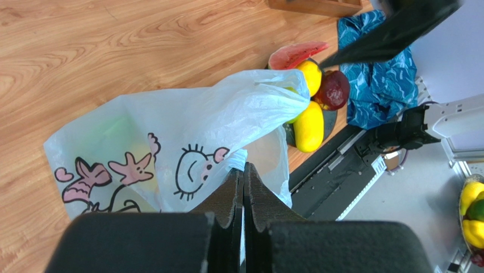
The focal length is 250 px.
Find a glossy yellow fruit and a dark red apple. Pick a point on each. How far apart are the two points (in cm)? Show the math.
Glossy yellow fruit: at (309, 121), depth ≈ 49.2 cm
Dark red apple: at (332, 96), depth ≈ 51.0 cm
Offset in the image plane ≈ 7.5 cm
Depth offset = 51.0 − 49.2 = 1.8 cm
Straight-line distance = √(offset in the image plane² + depth offset²) = √(7.5² + 1.8²) = 7.7 cm
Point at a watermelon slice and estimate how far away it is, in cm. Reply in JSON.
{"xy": [295, 53], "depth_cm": 48.9}
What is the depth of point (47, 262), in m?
0.33
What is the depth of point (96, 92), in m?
0.39
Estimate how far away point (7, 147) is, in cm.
33.1
